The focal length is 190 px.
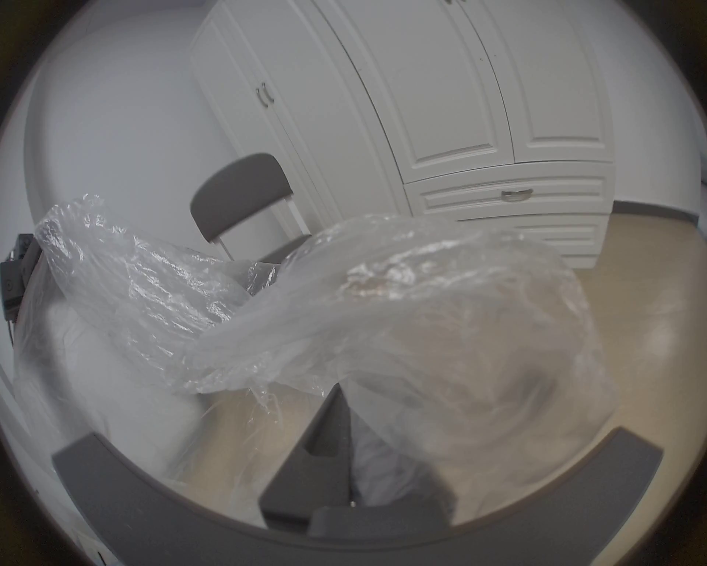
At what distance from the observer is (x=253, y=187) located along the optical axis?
1.904 feet

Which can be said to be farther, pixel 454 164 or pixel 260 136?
pixel 260 136

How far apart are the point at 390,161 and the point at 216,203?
2.131 ft

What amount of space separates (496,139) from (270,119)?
2.924 ft

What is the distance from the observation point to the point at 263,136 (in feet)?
2.362

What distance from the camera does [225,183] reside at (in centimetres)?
55.1

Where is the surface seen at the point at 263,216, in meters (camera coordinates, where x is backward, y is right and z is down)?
(-1.224, -0.634, -0.466)

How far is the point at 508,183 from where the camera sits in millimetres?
477

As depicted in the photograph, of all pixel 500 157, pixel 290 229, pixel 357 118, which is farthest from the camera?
pixel 290 229

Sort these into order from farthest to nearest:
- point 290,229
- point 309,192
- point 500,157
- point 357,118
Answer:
1. point 290,229
2. point 309,192
3. point 357,118
4. point 500,157

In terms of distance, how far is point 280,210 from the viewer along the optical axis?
1038mm

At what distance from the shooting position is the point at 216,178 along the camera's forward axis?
0.537 meters

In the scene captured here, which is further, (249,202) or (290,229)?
(290,229)

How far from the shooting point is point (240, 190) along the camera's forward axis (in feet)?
1.880

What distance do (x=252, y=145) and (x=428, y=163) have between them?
0.862m

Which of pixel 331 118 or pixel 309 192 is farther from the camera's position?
pixel 309 192

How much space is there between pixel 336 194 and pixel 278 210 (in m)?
0.427

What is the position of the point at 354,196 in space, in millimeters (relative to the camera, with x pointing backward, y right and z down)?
(-790, 0, -379)

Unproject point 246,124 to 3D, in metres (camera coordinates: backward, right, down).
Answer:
(-0.696, -0.531, -0.786)

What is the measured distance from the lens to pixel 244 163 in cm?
54.2

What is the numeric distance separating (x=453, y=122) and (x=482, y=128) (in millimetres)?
92

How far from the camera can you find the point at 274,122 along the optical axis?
2.141ft

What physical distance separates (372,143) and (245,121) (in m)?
0.675
